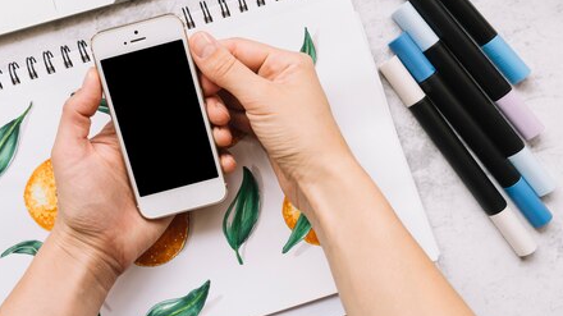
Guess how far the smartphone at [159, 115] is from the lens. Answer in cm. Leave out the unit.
54.7
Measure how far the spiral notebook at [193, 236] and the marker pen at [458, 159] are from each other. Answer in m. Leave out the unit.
0.189
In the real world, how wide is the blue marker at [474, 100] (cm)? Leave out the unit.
1.5
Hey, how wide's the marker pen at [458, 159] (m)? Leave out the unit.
0.014
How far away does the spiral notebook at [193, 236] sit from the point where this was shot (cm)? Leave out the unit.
58.3
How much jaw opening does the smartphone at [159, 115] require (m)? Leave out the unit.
0.057
